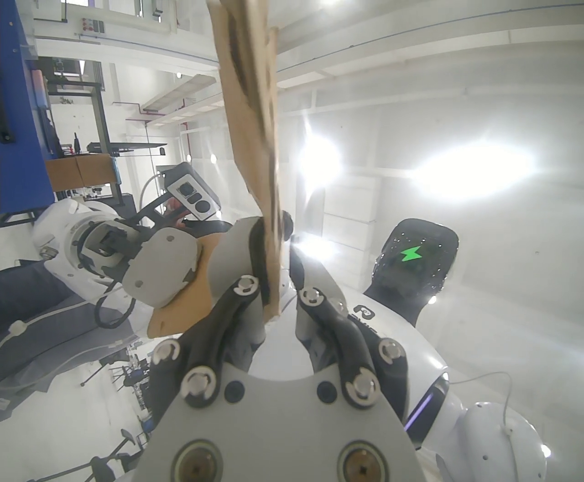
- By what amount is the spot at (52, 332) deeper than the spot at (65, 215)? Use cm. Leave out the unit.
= 28.3
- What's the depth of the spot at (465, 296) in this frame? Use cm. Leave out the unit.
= 280.3
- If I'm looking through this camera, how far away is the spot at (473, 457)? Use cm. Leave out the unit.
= 25.2
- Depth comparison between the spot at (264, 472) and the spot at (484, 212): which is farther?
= spot at (484, 212)
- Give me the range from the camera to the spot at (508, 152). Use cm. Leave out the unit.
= 226.8
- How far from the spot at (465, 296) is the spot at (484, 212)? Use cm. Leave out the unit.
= 111.6
